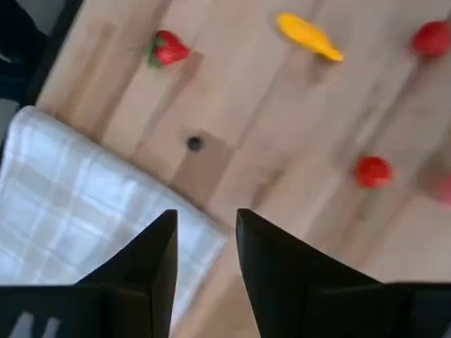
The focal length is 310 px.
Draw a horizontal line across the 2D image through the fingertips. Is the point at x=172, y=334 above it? No
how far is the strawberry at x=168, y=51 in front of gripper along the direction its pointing 0.201 m
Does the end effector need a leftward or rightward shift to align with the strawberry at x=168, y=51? Left
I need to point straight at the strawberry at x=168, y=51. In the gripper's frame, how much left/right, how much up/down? 0.023 m left / 0.059 m up
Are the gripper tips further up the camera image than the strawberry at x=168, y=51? No
